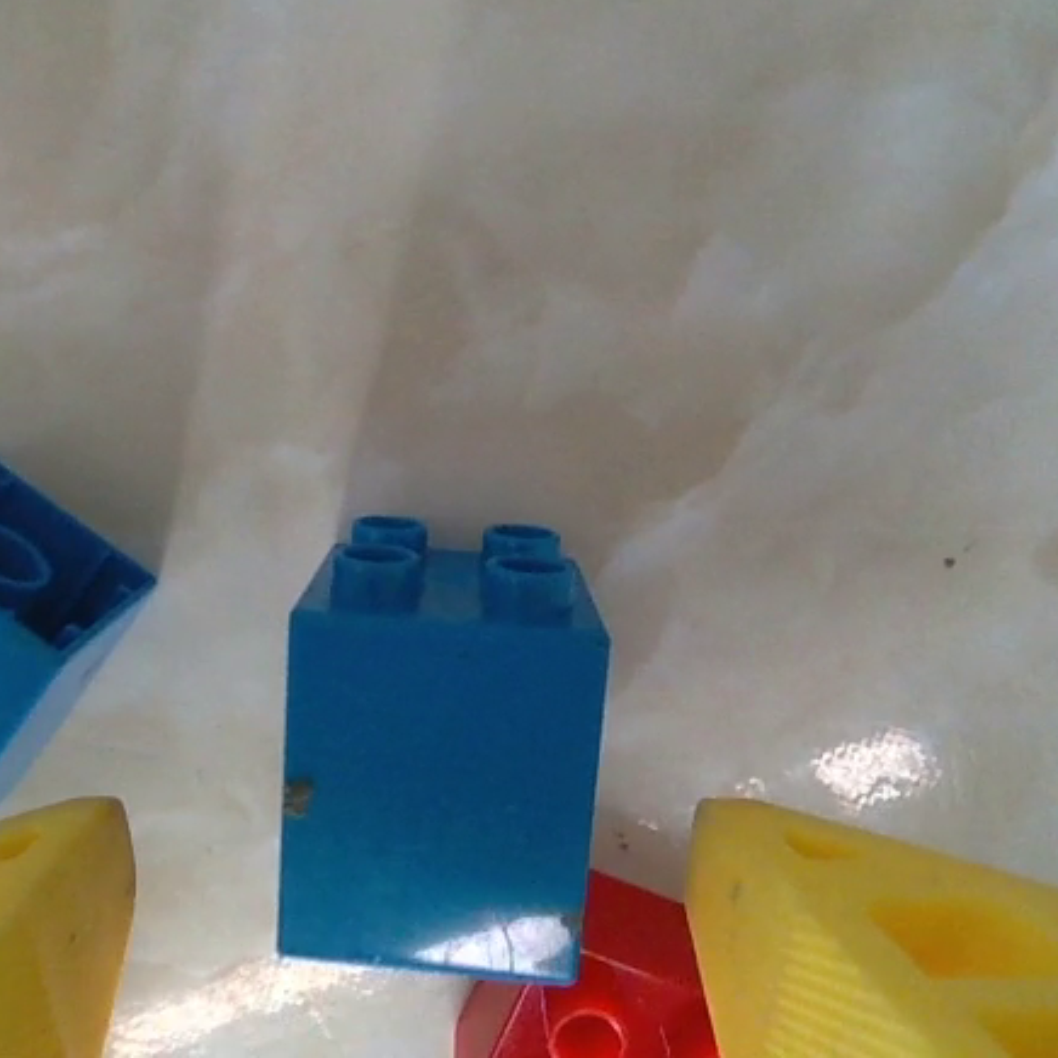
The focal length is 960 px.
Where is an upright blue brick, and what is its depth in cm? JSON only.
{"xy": [440, 780], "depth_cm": 9.6}
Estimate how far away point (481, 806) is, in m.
0.10
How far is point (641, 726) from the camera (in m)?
0.13
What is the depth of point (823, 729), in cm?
12.5
